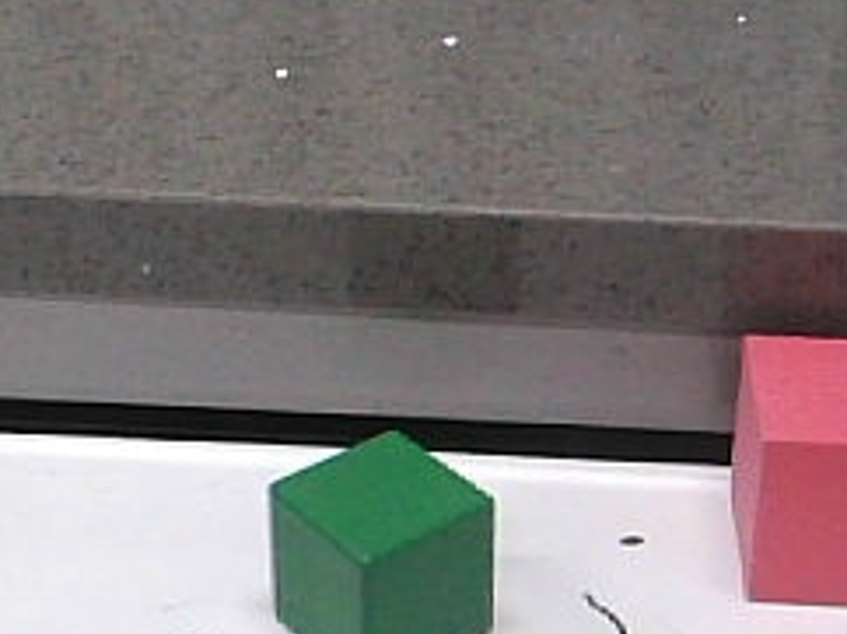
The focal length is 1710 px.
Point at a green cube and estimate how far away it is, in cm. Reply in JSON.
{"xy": [376, 530], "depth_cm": 48.0}
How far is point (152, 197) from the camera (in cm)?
56.5
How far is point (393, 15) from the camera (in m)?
0.717
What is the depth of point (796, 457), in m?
0.502
